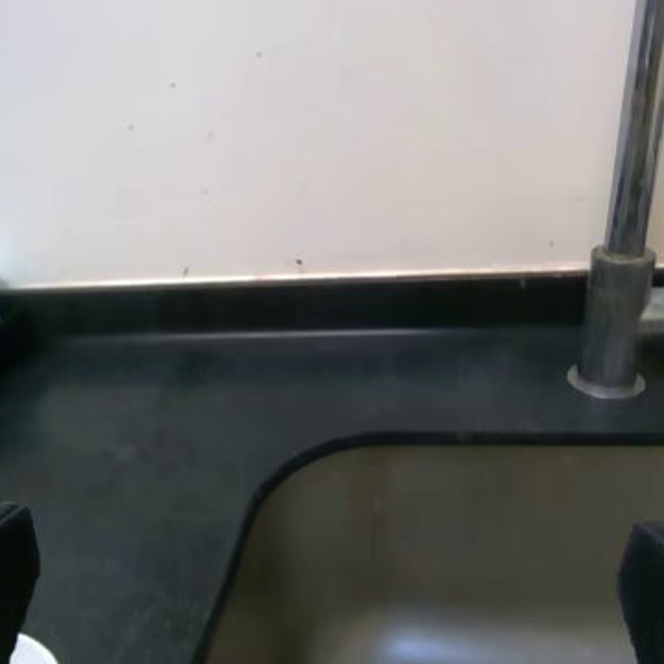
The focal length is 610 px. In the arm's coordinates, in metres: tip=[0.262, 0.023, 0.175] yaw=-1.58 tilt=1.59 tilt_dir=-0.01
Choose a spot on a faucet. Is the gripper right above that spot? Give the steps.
Faucet: at (629, 310)
Spot straight below the gripper: below the picture
Offset right in the picture ≈ 0.165 m
Offset up in the picture ≈ 0.265 m
Picture right, in the arm's axes = (cos(yaw), sin(yaw)) = (cos(-1.58), sin(-1.58)) = (-0.009, -1.000)
Picture up, in the arm's axes = (-sin(yaw), cos(yaw)) = (1.000, -0.009)
Move = offset right × picture right + offset up × picture up = 0.165 × (-0.009, -1.000) + 0.265 × (1.000, -0.009) = (0.264, -0.167) m
New position = tip + move = (0.262, 0.023) + (0.264, -0.167) = (0.526, -0.144) m
Distance to move = √(0.264² + (-0.167)²) = 0.312 m
Lined up (within 0.02 m)? 0.312 ≥ 0.02, so no
